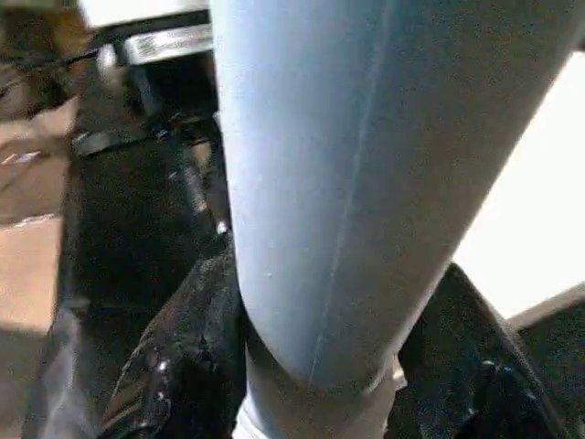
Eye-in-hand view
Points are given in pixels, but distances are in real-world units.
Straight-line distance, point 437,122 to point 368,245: 20 millimeters.
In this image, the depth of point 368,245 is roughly 54 millimeters.
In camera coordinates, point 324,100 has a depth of 42 millimeters.
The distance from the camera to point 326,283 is 60 millimeters.
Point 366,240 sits 54 millimeters from the camera.
